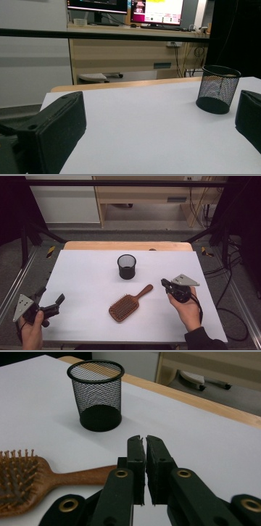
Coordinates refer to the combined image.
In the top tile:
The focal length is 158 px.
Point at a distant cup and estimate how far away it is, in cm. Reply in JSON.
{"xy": [218, 89], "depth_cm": 35.3}
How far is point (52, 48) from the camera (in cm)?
125.0
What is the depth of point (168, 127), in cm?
31.6
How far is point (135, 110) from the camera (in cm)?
36.5
